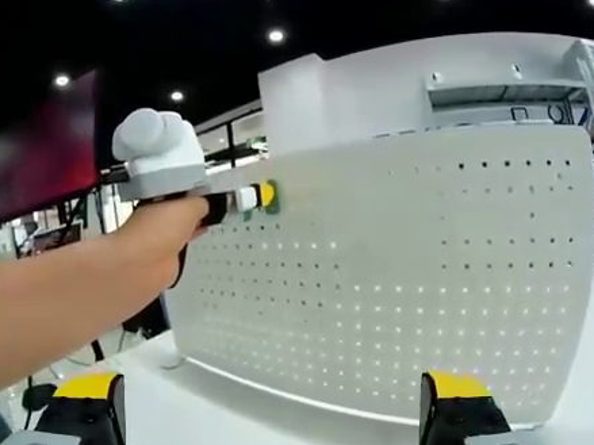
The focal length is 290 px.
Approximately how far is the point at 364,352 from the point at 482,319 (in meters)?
0.155

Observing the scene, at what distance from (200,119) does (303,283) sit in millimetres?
4659

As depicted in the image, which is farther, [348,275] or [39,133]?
[39,133]

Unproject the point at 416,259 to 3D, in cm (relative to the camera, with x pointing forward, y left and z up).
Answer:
(28.9, -12.9, -3.7)

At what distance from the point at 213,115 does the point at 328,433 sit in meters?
4.636

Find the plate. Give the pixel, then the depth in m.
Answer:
[417,275], 0.290 m

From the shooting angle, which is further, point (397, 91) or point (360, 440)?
point (397, 91)

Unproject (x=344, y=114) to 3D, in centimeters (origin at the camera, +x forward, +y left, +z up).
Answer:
(277.8, -49.8, 111.6)

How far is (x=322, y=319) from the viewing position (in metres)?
0.358

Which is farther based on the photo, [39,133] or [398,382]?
[39,133]

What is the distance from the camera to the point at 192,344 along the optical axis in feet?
1.721

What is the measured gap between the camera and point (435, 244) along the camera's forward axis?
0.909 feet

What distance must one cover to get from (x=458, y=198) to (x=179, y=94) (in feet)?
12.300

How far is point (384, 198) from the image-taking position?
0.299 m

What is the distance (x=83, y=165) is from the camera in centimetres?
57.8

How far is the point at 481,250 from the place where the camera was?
0.251m

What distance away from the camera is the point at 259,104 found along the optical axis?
12.776 feet

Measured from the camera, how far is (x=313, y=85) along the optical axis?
262.2cm
